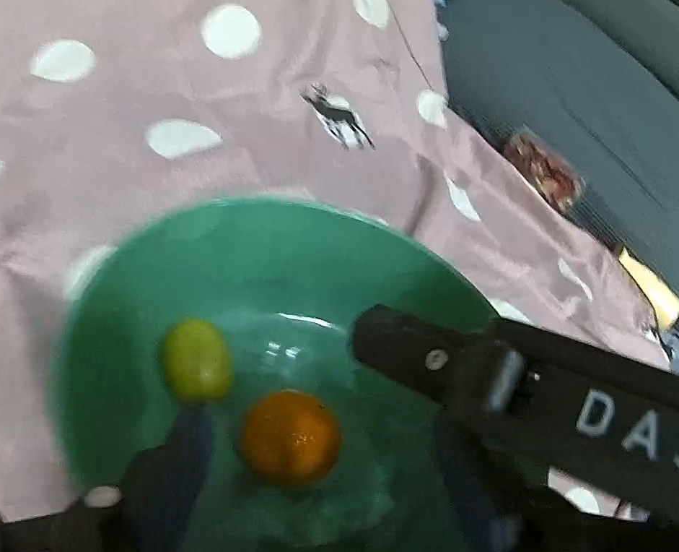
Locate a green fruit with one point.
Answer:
(195,359)

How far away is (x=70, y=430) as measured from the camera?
0.111 meters

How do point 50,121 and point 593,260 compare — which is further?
point 593,260

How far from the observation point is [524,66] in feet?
1.946

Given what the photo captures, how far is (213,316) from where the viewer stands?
234 mm

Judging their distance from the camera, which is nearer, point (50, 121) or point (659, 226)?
point (50, 121)

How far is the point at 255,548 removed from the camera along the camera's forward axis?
165 millimetres

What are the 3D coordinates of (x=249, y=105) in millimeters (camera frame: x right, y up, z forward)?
(-95, 182, 443)

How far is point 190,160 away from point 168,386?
0.208 m

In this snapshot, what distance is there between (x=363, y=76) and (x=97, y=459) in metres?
0.510

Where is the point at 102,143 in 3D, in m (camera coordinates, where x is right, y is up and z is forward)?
(-0.196, 0.113, 0.320)

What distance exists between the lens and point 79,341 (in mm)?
137

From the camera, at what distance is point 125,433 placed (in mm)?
162

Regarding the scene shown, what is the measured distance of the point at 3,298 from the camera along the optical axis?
17.6 centimetres

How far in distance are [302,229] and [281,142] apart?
213 mm

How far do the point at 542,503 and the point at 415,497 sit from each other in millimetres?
151

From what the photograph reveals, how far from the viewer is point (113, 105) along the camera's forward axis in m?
0.355

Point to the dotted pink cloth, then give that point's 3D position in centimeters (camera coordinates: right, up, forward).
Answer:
[74,114], at (-23.6, 14.8, 32.8)

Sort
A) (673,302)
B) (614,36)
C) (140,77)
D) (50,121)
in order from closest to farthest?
1. (50,121)
2. (140,77)
3. (673,302)
4. (614,36)
